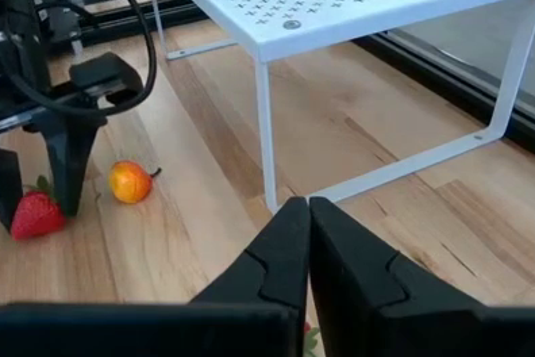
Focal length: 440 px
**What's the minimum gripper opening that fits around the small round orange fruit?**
About 1.3 inches.

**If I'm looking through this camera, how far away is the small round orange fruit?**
Around 12.8 inches.

